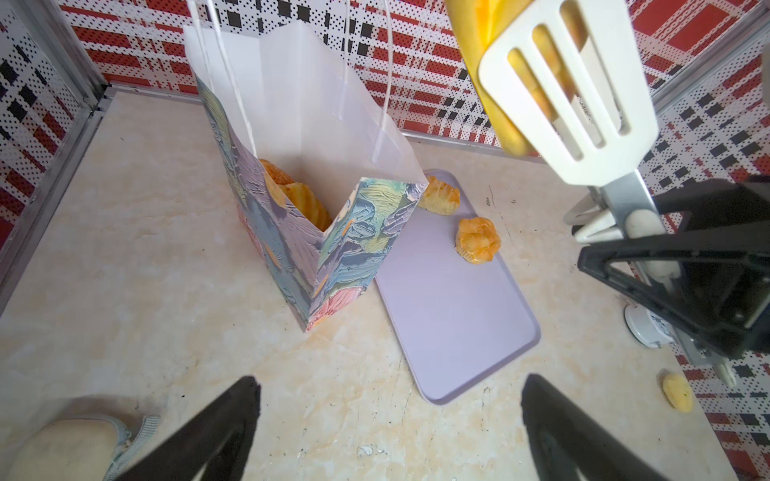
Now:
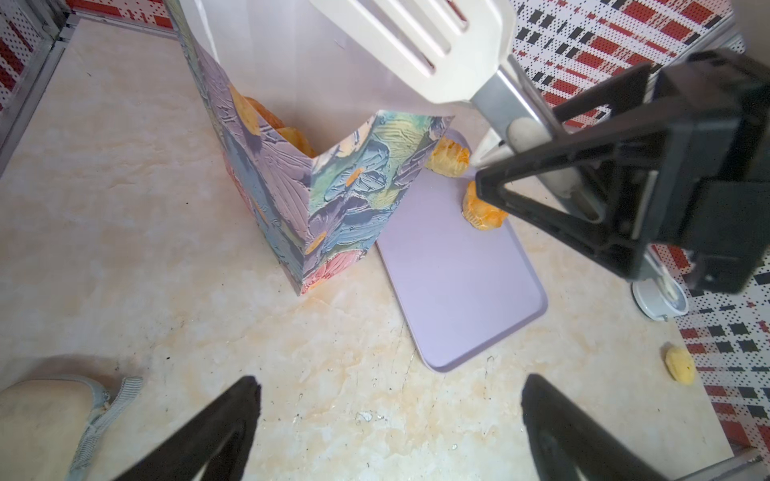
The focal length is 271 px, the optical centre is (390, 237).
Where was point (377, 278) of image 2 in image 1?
[376, 314]
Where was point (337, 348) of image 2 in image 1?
[339, 383]
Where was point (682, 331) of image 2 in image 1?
[679, 357]
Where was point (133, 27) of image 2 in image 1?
[160, 95]
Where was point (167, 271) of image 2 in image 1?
[183, 314]
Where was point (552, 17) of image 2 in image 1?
hidden
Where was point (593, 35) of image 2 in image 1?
hidden
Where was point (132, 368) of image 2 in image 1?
[151, 407]
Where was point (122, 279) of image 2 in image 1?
[144, 322]
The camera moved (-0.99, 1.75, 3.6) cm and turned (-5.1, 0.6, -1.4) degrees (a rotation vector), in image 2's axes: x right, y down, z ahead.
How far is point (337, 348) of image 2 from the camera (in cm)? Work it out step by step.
Same point in image 1: (339, 383)
Lens distortion: small, but non-square pixels can throw off triangulation
Depth by eye ≈ 35.4 cm
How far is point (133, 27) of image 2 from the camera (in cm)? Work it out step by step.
Same point in image 1: (160, 95)
Lens distortion: small, but non-square pixels can throw off triangulation
Depth by eye ≈ 44.0 cm
